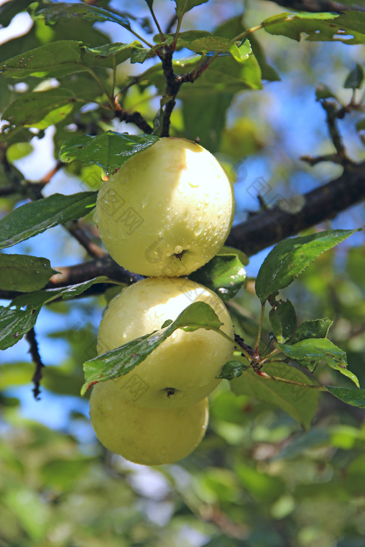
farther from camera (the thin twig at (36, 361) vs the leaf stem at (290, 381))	the thin twig
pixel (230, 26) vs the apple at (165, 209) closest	the apple at (165, 209)
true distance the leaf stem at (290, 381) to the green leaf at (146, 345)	8.2 cm
